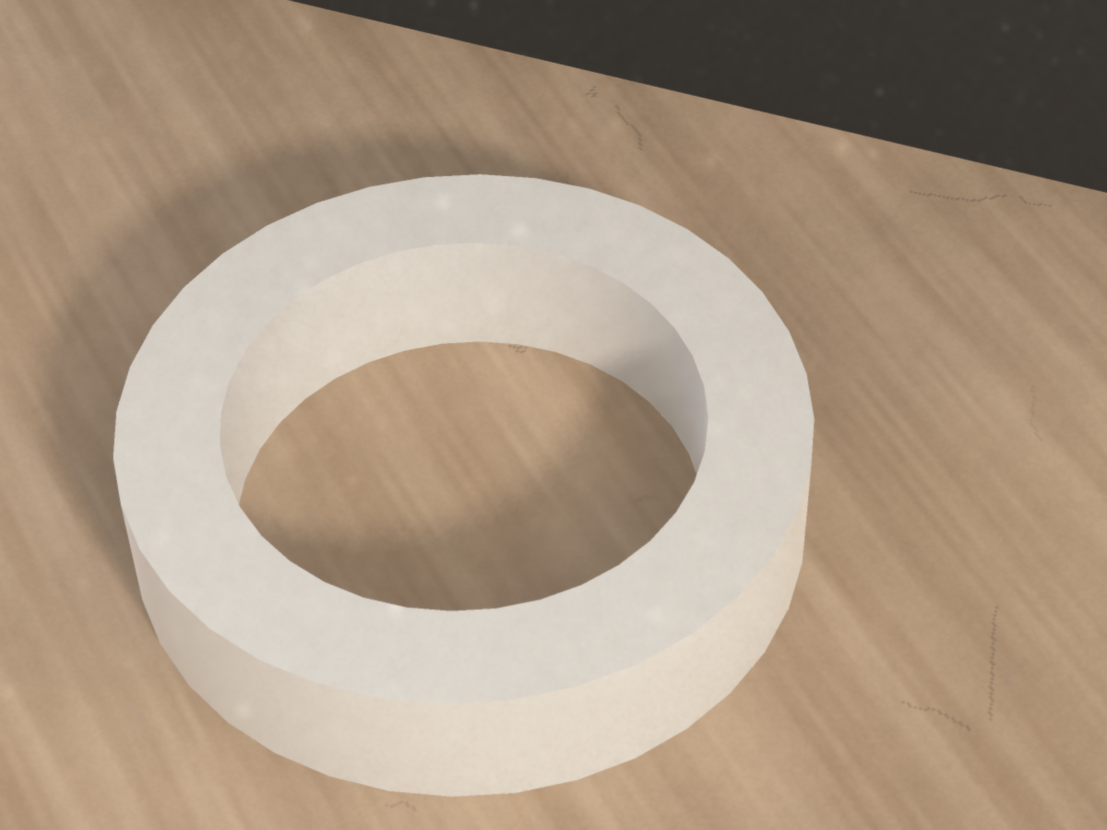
(1) Depth of the point at column 921, row 30 from the viewer? Answer in millimeters. A rough figure will do. Return JSON.
Solution: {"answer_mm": 452}
(2) How far from the point at column 891, row 186 is the point at column 680, row 575? Answer in millimeters. A rough figure will do. Return JSON.
Solution: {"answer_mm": 118}
(3) If I'm looking through this camera, how far away is the point at column 481, row 563? Answer in millimeters. A rough figure will do. Return JSON.
Solution: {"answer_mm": 410}
(4) When you look at this photo, can you tell me which of the two, the point at column 248, row 691 or the point at column 891, row 186, is positioned farther away from the camera that took it? Return JSON.
Solution: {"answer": "point at column 891, row 186"}
(5) depth of the point at column 240, row 788
Answer in millimeters. A rough figure will do. Return JSON.
Solution: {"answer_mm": 383}
(6) How far is the point at column 248, row 691 located from the point at column 240, row 788? Answer in millimeters. A rough figure will do. Return JSON.
Solution: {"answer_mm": 16}
(7) Identify the one closer to the camera: the point at column 1060, row 25 or the point at column 680, row 575. Return JSON.
Solution: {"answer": "point at column 680, row 575"}
